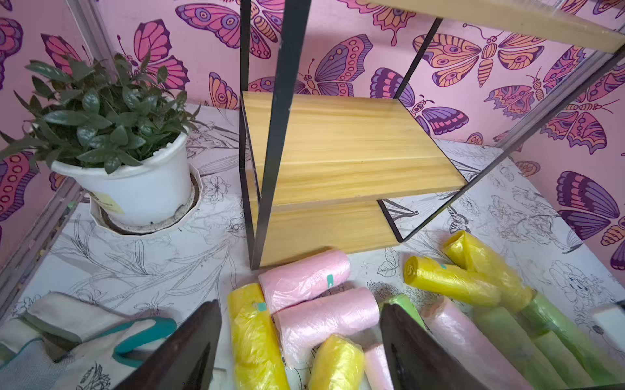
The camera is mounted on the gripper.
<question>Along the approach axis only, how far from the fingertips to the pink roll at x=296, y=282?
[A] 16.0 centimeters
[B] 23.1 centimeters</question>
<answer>[A]</answer>
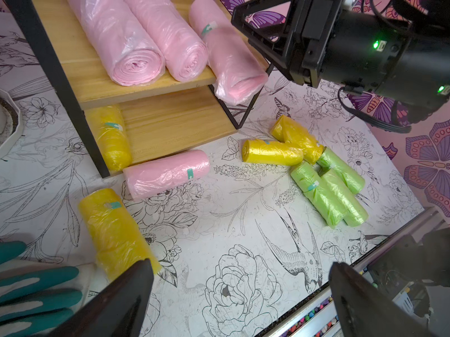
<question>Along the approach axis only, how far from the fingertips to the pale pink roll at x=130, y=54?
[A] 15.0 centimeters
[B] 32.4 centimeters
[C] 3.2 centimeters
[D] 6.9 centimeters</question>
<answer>[A]</answer>
